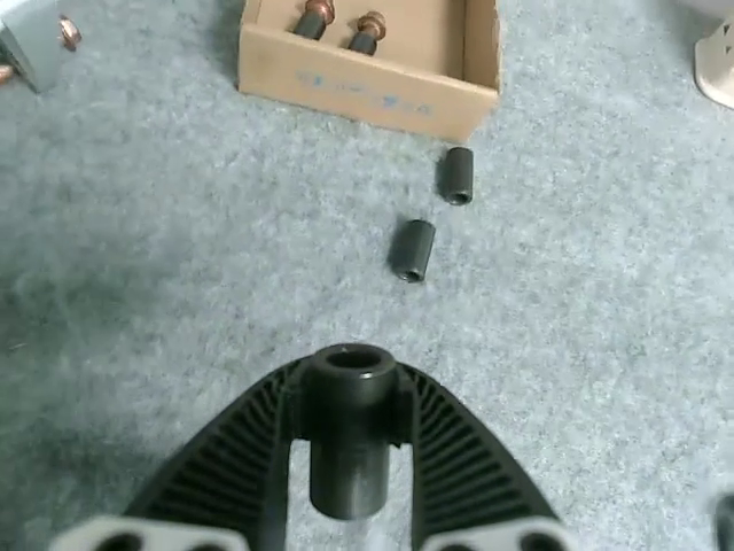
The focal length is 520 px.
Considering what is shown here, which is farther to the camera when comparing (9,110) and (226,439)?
(9,110)

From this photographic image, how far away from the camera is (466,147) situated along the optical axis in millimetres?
331

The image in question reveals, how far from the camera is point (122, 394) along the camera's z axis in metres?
0.245

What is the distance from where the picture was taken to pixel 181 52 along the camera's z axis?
12.52 inches

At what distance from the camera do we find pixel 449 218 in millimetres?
327

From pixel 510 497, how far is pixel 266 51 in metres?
0.271

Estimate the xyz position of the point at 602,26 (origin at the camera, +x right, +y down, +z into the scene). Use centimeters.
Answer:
(18.6, -20.8, 43.3)

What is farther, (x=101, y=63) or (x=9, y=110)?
(x=101, y=63)

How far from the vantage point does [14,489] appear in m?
0.221

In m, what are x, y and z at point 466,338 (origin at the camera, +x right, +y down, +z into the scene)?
(0.050, 0.036, 0.301)

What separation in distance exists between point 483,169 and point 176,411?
23.8 centimetres

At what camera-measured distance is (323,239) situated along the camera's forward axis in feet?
0.982

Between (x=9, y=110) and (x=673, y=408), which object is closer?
(x=9, y=110)

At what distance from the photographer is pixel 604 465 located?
0.971 feet

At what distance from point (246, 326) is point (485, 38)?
24.0 centimetres

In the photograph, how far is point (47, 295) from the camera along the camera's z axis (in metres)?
0.250

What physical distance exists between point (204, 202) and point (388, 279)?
112 millimetres

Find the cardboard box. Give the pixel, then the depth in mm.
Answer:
(367, 98), 313 mm
